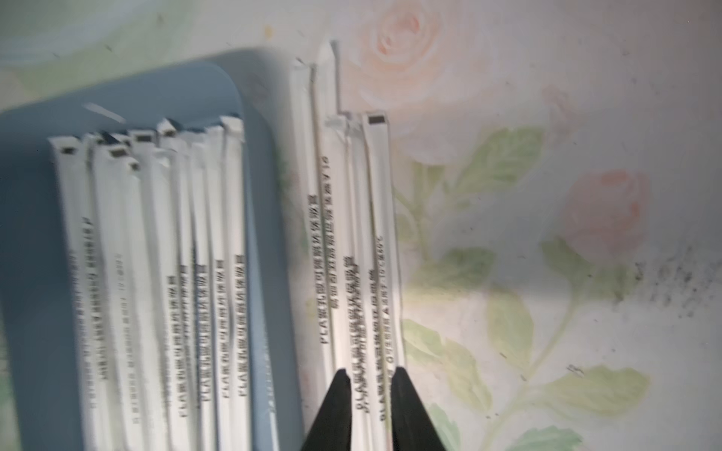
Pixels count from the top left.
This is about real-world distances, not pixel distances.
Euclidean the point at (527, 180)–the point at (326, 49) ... 14.6 cm
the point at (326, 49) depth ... 16.4 cm
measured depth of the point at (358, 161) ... 16.1 cm
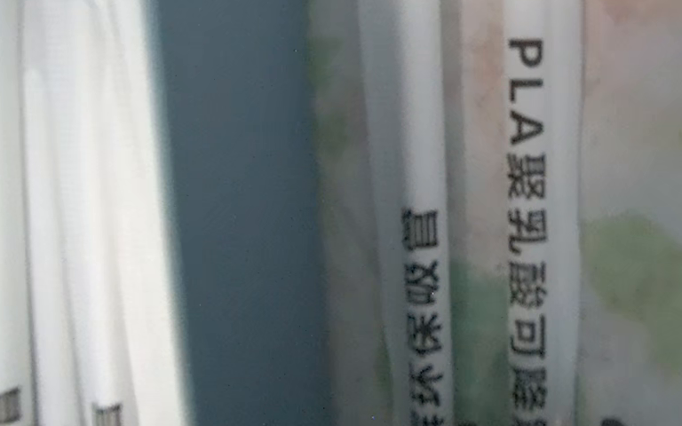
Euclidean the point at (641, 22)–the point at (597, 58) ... 0.8 cm
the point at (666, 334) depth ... 8.6 cm
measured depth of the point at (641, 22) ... 7.6 cm
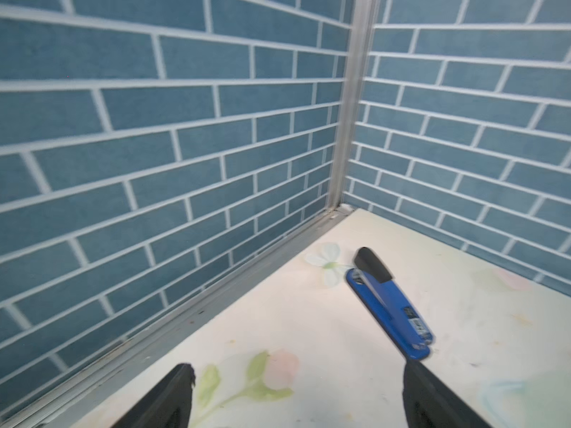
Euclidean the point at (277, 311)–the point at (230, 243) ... 14.8 cm
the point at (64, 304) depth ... 26.4 cm
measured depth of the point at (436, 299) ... 36.2 cm
